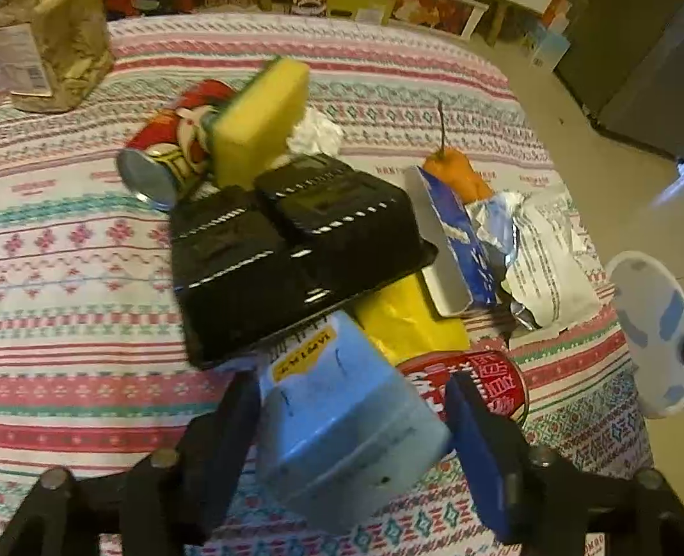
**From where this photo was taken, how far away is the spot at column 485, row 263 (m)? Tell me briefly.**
It's roughly 0.239 m from the lens.

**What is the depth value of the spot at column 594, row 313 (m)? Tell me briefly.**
Maybe 0.239 m.

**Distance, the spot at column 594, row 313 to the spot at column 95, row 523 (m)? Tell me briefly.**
Somewhere around 0.296 m.

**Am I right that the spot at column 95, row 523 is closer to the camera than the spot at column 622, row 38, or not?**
Yes

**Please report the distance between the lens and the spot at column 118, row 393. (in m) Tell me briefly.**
I'd say 0.178 m.

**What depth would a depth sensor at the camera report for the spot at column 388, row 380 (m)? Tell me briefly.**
Its depth is about 0.105 m.

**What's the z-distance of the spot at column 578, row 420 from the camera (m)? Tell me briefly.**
The spot at column 578, row 420 sits about 0.228 m away.

